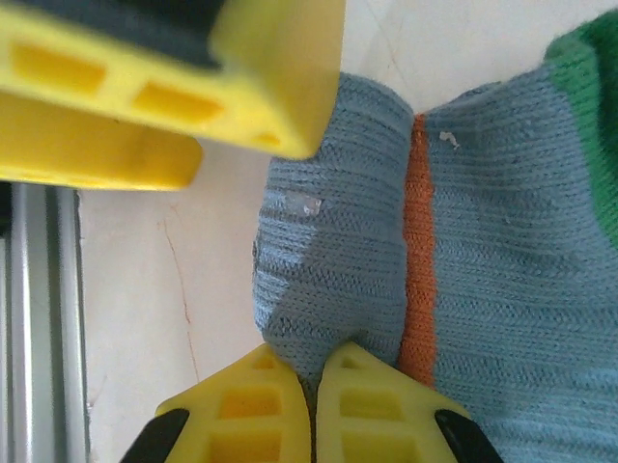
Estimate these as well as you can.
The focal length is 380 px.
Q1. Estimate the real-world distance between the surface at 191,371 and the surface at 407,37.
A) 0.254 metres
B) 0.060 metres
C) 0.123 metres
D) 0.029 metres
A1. C

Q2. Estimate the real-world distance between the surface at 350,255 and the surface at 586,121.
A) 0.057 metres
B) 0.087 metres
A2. A

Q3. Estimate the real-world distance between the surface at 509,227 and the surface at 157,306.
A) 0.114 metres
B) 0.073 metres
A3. A

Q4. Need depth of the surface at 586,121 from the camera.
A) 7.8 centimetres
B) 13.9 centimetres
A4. A

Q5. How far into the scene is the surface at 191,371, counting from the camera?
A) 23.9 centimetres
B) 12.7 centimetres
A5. B

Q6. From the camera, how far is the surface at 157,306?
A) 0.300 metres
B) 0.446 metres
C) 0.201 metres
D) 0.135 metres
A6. D

